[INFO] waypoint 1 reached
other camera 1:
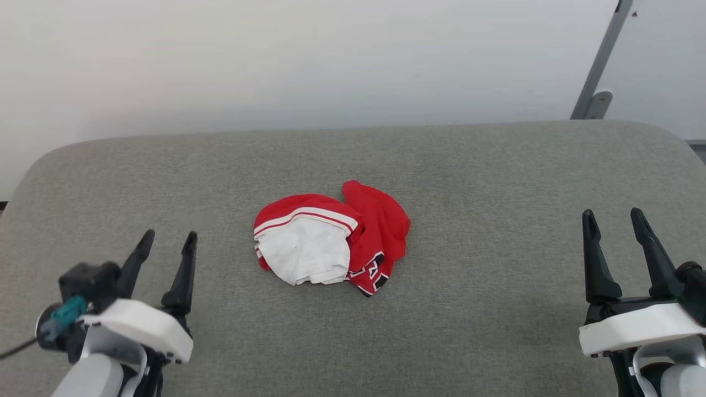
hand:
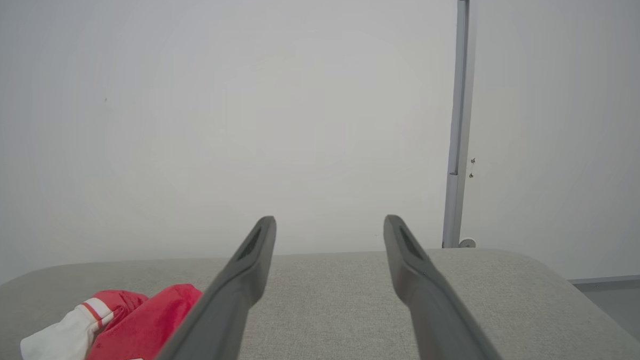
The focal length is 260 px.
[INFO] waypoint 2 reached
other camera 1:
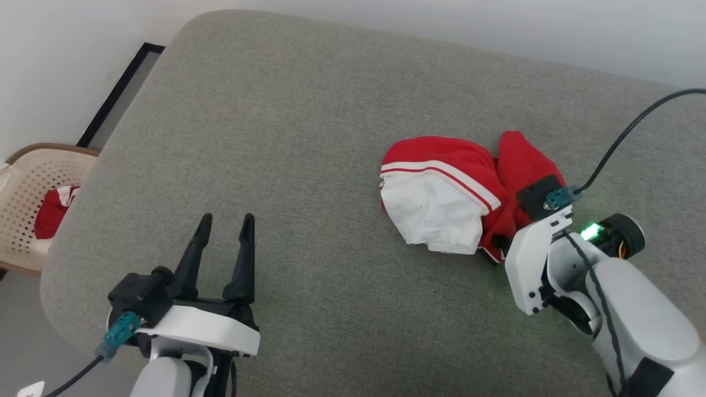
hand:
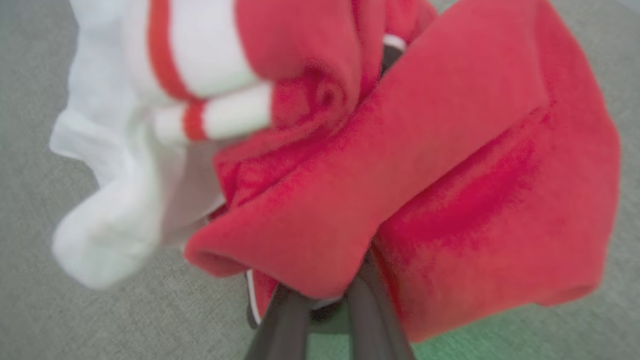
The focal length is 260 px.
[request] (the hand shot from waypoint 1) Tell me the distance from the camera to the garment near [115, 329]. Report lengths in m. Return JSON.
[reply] {"answer_m": 0.266}
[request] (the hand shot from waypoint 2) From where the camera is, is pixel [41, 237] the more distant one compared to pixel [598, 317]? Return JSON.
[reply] {"answer": true}
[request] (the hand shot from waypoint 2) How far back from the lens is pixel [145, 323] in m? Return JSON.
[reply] {"answer_m": 0.121}
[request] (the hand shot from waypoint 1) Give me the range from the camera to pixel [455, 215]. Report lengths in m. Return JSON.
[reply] {"answer_m": 0.710}
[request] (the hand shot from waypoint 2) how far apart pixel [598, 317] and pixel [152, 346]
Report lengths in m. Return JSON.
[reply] {"answer_m": 0.198}
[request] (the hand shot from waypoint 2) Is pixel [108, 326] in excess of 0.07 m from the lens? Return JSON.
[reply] {"answer": true}
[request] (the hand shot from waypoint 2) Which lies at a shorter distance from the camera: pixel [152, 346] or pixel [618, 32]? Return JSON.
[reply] {"answer": "pixel [152, 346]"}
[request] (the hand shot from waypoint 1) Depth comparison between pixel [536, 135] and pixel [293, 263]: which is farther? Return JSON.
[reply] {"answer": "pixel [536, 135]"}
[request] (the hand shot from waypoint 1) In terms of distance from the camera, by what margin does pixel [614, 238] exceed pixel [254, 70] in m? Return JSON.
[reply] {"answer_m": 0.142}
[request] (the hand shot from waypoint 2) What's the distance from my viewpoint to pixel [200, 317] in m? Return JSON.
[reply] {"answer_m": 0.120}
